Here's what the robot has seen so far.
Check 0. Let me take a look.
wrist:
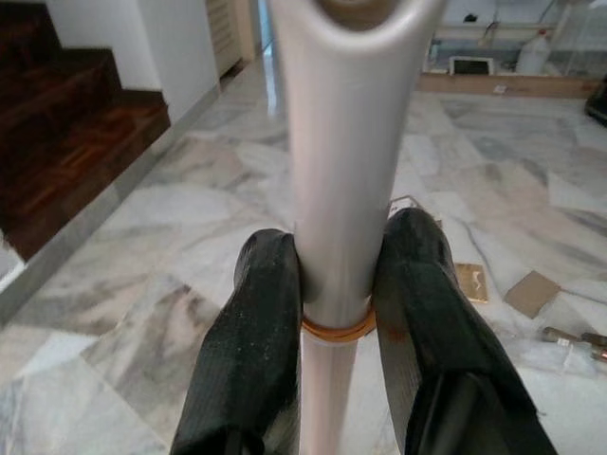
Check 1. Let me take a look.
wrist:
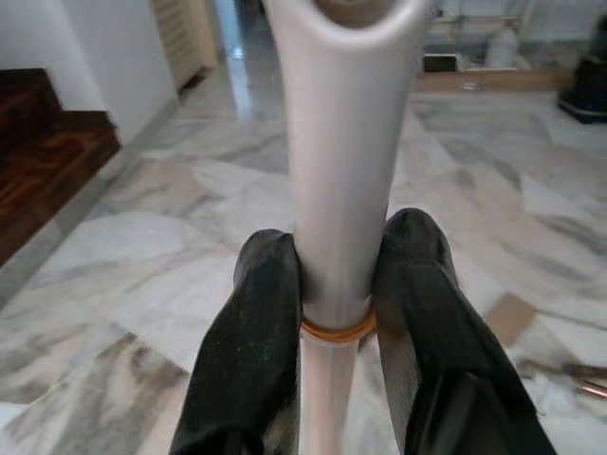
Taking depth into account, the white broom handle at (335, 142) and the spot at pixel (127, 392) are ninety-nine centimetres apart.
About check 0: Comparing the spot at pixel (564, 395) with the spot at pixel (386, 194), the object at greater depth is the spot at pixel (564, 395).
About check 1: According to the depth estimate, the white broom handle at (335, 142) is seven centimetres from the camera.
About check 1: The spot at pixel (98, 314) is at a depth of one hundred four centimetres.
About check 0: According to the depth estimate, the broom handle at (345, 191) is seven centimetres from the camera.
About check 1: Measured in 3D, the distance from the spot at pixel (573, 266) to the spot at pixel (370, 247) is one hundred twenty-two centimetres.
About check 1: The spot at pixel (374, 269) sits nine centimetres from the camera.
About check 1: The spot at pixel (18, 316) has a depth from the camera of one hundred five centimetres.
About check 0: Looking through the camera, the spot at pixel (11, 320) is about one hundred two centimetres away.
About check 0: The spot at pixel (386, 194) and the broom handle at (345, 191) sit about one centimetre from each other.
